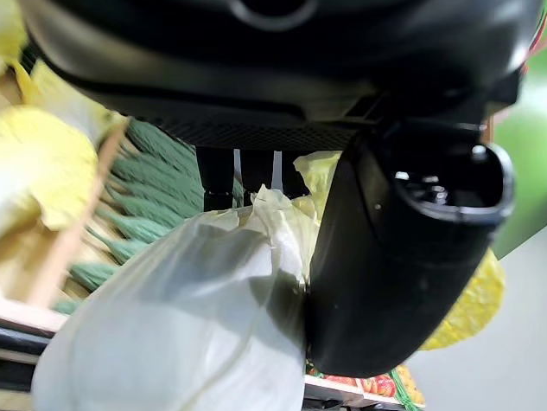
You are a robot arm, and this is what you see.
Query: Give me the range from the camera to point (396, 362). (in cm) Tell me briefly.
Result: Depth: 7.1 centimetres.
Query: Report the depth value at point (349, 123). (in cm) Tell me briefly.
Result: Close to 6.0 centimetres.
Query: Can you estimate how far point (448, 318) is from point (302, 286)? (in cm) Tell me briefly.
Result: roughly 7.8 centimetres
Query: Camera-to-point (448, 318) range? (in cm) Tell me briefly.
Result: Depth: 11.1 centimetres.
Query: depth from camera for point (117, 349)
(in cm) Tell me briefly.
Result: About 7.0 centimetres from the camera.
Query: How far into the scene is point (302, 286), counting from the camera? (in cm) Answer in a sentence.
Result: I'd estimate 8.3 centimetres.
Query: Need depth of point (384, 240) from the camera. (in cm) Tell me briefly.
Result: Somewhere near 5.0 centimetres.
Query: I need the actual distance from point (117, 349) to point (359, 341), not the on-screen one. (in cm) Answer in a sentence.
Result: I get 6.5 centimetres.
